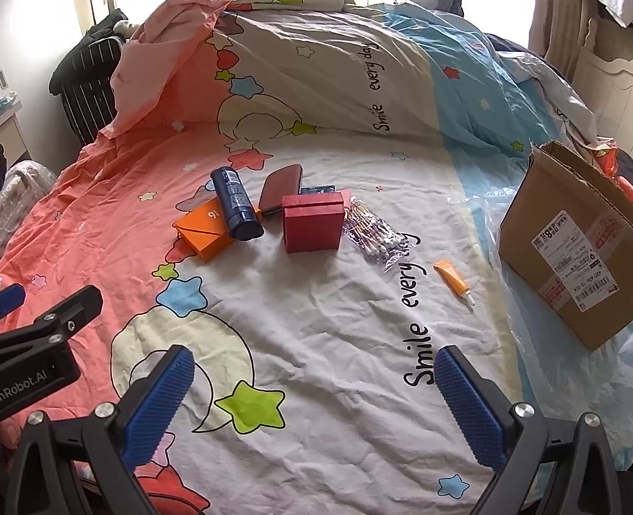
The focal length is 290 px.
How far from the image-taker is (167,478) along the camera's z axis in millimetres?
189

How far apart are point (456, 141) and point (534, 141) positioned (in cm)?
20.3

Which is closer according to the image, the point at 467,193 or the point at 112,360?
the point at 112,360

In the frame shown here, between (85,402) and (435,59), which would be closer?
(85,402)

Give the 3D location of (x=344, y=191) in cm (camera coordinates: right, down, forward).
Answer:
(4.3, -10.1, 43.3)

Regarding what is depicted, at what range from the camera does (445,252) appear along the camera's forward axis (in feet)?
1.20

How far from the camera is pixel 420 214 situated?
40.9 cm

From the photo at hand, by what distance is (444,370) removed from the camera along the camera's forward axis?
102mm

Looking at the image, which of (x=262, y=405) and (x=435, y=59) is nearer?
(x=262, y=405)

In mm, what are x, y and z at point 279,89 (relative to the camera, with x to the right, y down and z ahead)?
(-73, -339, 504)

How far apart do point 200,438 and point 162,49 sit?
65.6 centimetres

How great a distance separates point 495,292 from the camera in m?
0.32

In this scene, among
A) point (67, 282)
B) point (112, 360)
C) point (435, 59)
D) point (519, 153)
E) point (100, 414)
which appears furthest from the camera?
point (519, 153)

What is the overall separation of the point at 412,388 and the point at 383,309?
0.303 ft

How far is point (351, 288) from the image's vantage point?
324 millimetres

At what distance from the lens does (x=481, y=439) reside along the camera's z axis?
66mm

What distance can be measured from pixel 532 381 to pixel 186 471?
0.39 metres

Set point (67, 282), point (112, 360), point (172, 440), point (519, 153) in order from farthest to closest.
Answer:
point (519, 153) → point (67, 282) → point (112, 360) → point (172, 440)

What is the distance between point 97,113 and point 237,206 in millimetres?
905

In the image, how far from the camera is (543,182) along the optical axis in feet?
0.82

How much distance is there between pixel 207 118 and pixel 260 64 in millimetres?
172

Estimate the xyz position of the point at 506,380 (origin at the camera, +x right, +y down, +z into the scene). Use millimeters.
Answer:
(215, 136, 249)

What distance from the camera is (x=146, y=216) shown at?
1.343ft
